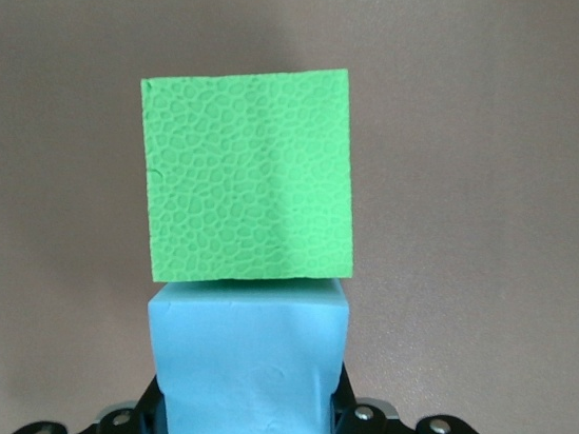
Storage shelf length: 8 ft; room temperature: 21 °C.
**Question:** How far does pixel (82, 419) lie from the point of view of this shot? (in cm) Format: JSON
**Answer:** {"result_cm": 18.6}

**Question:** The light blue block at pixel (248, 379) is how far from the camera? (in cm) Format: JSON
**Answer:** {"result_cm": 11.8}

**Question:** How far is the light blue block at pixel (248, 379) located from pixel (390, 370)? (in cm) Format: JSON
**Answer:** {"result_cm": 9.0}

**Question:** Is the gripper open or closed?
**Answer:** The gripper is partly open, with its fingers on either side of a block.

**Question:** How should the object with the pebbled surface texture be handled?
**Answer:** Gently, without squeezing hard

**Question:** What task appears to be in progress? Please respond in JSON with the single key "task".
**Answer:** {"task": "stacking blocks"}

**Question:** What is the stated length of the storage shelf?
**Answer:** 8 ft

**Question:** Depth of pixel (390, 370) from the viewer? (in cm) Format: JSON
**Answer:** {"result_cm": 18.4}

